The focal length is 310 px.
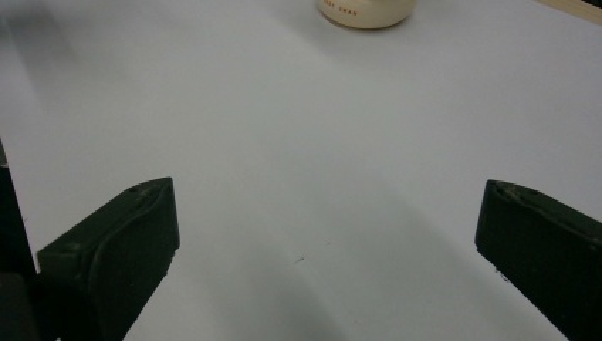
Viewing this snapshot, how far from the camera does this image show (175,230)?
0.083 metres

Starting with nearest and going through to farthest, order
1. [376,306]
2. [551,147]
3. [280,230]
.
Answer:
1. [376,306]
2. [280,230]
3. [551,147]

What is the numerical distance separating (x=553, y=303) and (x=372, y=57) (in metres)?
0.249

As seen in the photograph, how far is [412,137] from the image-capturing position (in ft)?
0.740

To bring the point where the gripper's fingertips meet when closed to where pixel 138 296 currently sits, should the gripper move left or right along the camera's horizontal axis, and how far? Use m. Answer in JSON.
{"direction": "left", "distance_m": 0.044}

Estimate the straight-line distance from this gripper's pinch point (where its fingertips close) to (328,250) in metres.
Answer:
0.077

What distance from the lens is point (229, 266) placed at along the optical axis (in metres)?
0.173

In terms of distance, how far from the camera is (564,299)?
6.7 cm

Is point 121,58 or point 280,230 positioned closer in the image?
point 280,230

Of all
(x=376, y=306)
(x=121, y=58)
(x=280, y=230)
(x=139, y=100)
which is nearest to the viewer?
(x=376, y=306)

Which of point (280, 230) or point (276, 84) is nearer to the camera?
point (280, 230)

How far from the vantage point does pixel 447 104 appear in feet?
0.802

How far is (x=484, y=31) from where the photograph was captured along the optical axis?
11.90 inches

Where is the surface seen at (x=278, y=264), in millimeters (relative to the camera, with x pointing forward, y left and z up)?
(173, 12, -53)

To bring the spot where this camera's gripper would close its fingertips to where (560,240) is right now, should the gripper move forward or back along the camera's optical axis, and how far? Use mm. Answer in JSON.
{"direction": "back", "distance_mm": 46}

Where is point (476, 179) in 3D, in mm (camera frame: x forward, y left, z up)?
(204, -117, -6)

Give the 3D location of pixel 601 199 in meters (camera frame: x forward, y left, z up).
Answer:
(0.195, -0.191, -0.019)

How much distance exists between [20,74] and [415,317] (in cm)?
35.8

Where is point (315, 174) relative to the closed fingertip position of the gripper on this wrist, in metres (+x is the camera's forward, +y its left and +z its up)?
(0.095, -0.002, 0.004)

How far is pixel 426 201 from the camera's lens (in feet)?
0.641

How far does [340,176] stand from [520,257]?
5.26 inches

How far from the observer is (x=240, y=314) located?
158mm

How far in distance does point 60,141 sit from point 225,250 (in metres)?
0.156

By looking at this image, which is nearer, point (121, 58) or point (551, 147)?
point (551, 147)

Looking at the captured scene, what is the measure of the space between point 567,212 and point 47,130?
0.301m

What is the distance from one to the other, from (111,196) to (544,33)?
0.405 m

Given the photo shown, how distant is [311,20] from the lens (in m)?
0.315
